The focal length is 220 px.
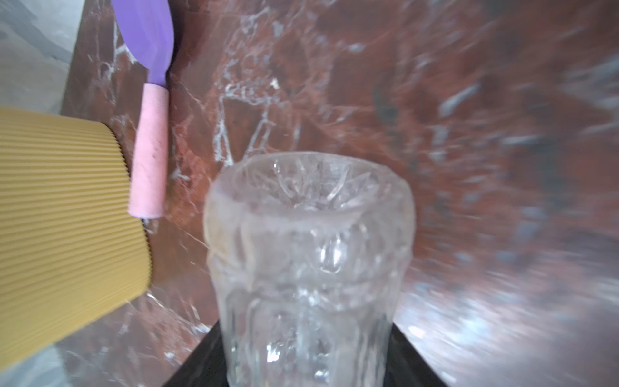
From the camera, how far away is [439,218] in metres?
0.106

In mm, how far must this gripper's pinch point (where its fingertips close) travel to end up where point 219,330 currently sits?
33

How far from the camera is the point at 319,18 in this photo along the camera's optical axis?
0.120m

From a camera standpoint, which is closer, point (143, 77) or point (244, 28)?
point (244, 28)

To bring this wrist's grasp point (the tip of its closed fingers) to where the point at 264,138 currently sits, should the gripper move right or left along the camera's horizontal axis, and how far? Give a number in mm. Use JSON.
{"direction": "left", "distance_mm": 24}

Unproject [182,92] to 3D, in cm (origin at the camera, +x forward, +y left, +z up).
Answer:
(18.0, 9.8, 8.0)

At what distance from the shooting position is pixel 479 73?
92 millimetres

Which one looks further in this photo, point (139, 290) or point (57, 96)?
point (57, 96)

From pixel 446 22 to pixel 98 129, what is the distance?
31.0cm

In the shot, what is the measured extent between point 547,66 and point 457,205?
57 mm

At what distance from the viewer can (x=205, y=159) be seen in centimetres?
17.8

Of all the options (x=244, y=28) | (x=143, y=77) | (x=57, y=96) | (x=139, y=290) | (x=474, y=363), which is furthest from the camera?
(x=57, y=96)

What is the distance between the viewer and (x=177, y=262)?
217mm

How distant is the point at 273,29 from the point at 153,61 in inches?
4.26

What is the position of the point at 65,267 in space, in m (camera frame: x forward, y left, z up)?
(0.179, 0.194, -0.056)

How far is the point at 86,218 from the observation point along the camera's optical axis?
0.196 m

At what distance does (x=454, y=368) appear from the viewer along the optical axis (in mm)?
112

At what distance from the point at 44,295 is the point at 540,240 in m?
0.312

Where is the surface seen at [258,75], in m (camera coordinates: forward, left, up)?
(0.144, 0.029, 0.074)

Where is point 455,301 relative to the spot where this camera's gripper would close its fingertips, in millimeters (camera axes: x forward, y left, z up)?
(13, -77, 2)

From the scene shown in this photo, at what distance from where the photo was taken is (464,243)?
4.04 inches

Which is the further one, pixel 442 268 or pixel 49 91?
pixel 49 91

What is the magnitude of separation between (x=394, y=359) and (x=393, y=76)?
111 millimetres

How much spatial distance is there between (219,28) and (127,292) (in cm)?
25.1

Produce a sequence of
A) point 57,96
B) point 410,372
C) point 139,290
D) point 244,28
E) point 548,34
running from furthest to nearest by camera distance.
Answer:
1. point 57,96
2. point 139,290
3. point 244,28
4. point 548,34
5. point 410,372

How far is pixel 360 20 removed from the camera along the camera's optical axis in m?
0.111

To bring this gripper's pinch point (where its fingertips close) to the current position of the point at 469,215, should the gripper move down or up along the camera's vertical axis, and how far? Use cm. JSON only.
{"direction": "up", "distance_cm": 4.2}
